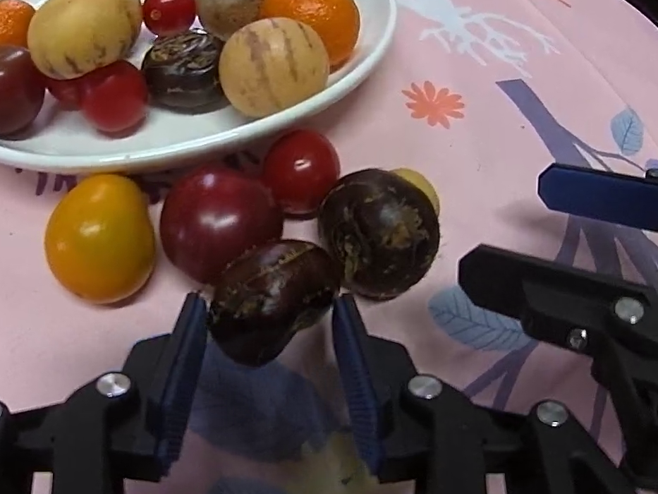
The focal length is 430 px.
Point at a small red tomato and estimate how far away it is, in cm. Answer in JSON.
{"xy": [302, 173], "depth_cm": 15.1}
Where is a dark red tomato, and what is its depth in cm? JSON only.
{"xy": [219, 224], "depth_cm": 12.8}
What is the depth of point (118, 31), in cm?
14.0
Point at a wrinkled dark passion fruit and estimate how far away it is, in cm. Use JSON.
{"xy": [272, 300], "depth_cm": 11.0}
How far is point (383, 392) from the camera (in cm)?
7.8
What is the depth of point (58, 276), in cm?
12.7
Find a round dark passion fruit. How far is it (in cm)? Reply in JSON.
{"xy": [379, 233], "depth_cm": 12.4}
